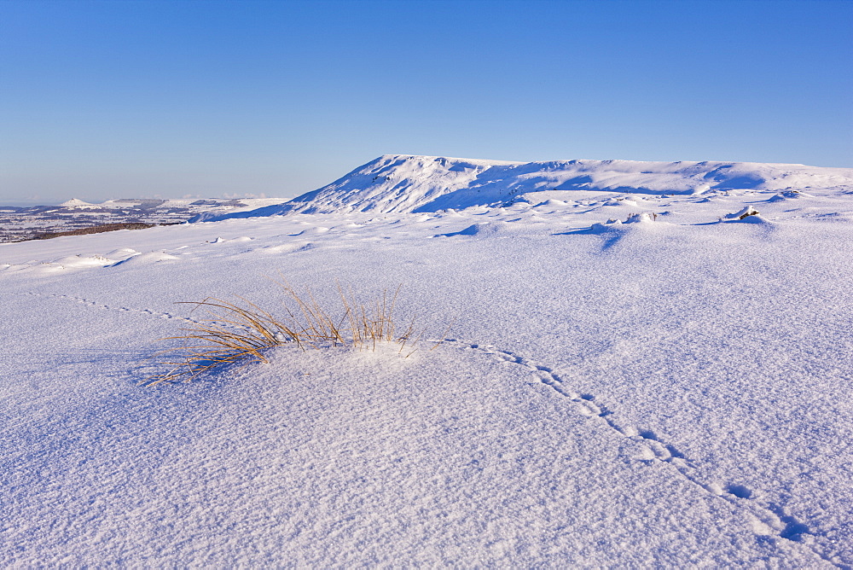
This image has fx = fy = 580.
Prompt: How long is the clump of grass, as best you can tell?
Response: My estimate is 100 cm.

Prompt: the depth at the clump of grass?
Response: I'd say 185 cm.

